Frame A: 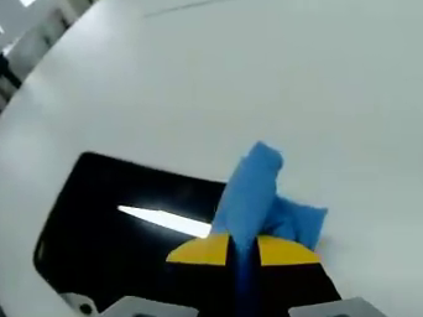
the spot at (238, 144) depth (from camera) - 22 cm
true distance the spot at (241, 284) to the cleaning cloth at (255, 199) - 4 cm
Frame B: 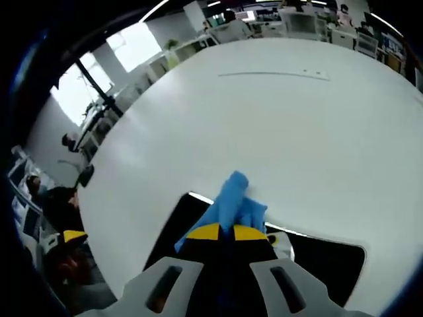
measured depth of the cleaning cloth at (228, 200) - 11 cm
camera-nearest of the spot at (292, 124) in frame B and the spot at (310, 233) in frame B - the spot at (310, 233) in frame B
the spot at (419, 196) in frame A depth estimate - 14 cm
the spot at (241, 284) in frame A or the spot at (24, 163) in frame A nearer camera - the spot at (241, 284) in frame A
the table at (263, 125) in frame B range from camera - 19 cm
